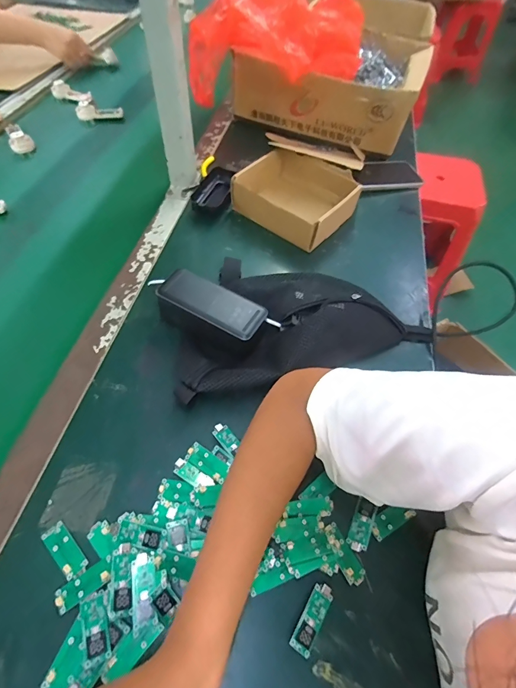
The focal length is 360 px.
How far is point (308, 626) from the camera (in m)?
0.299
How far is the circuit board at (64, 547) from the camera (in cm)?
32.1
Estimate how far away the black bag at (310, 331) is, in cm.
46.5
